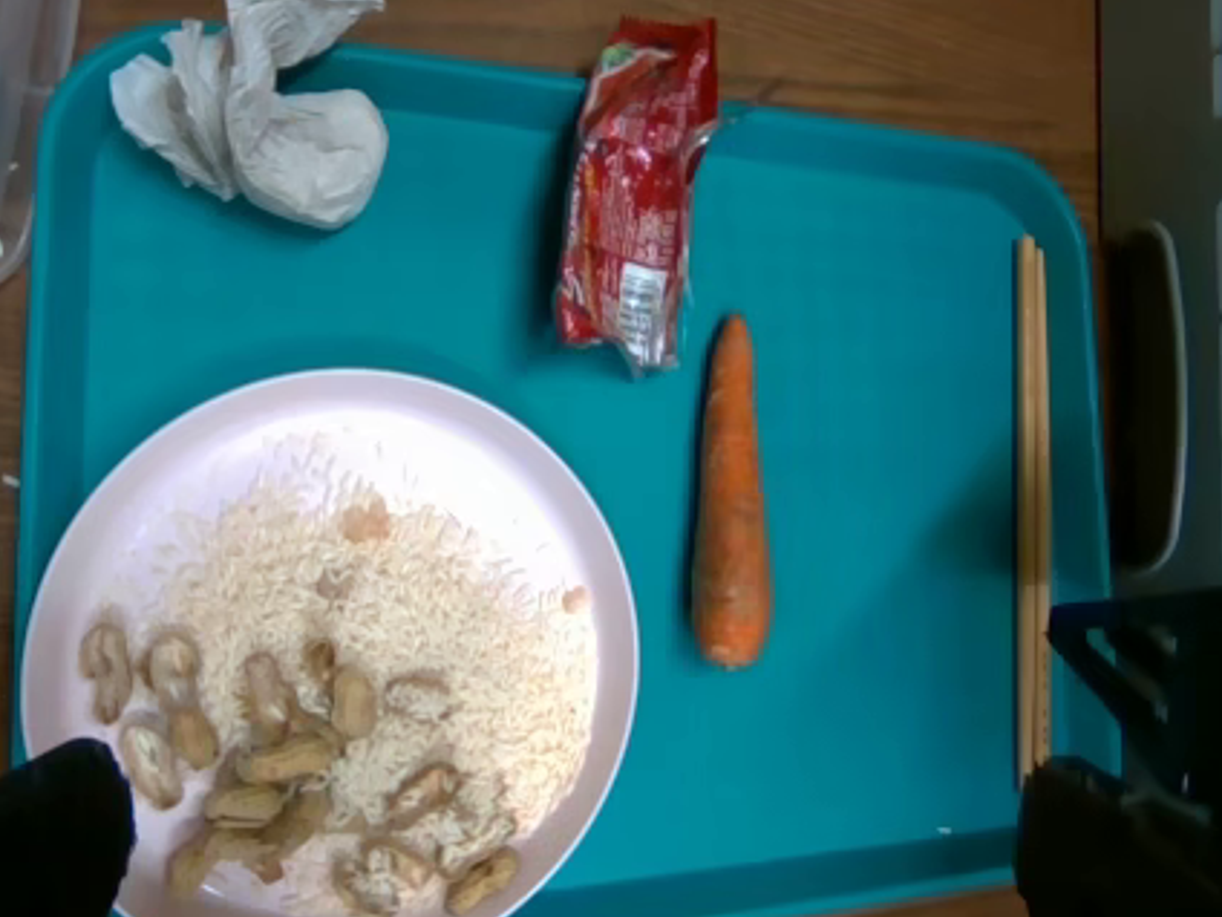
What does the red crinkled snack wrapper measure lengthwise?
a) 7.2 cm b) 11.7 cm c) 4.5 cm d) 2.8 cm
b) 11.7 cm
